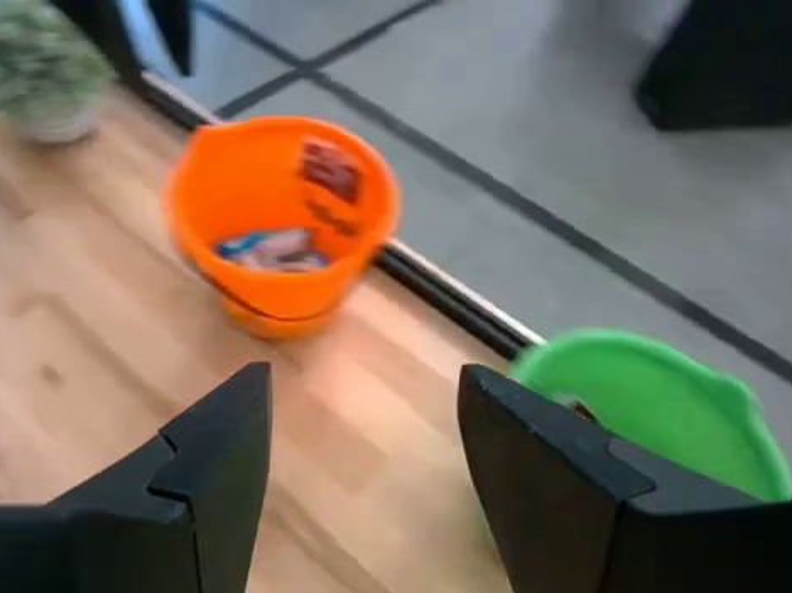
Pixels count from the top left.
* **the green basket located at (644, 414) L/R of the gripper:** right
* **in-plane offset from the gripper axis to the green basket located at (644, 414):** right by 0.196 meters, down by 0.139 meters
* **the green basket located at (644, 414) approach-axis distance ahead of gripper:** 0.214 meters
